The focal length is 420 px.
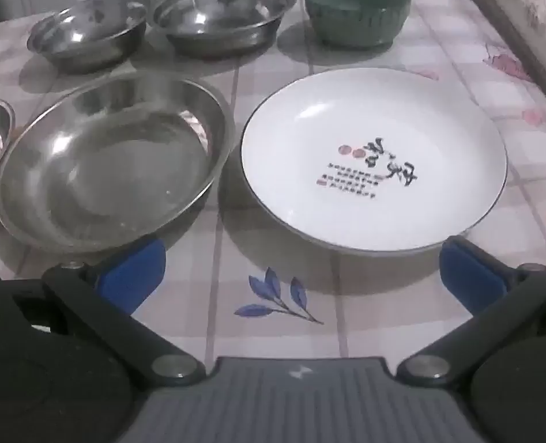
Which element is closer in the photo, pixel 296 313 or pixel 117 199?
pixel 296 313

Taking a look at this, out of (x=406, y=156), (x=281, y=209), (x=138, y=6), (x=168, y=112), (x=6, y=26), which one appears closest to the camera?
(x=281, y=209)

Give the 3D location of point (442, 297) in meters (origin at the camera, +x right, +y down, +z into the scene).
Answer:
(0.098, 0.048, 0.238)

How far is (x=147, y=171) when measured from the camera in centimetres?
32.5

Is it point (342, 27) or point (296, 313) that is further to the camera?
point (342, 27)

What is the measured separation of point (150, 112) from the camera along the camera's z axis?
36.1 cm

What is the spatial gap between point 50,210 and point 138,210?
0.077 meters

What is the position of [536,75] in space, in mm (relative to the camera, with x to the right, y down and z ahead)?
(282, -144, 377)

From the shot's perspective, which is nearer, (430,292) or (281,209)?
(430,292)

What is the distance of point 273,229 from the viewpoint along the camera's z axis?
28.3 cm

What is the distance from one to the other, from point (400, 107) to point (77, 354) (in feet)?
1.060

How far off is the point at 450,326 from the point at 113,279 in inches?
7.57

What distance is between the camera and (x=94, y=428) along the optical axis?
4.7 centimetres

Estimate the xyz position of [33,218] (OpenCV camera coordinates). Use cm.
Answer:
(-18.0, 0.5, 28.9)

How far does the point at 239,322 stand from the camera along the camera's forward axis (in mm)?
244

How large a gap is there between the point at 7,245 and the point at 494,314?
0.329 metres

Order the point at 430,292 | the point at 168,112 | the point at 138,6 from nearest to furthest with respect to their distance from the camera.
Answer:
the point at 430,292
the point at 168,112
the point at 138,6

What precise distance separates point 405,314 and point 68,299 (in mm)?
199

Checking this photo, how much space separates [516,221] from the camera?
0.862 ft

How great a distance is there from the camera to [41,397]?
1.99 inches

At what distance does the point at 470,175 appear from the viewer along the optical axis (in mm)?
280

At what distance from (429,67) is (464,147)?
0.133m

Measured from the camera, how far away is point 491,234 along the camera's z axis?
0.852ft
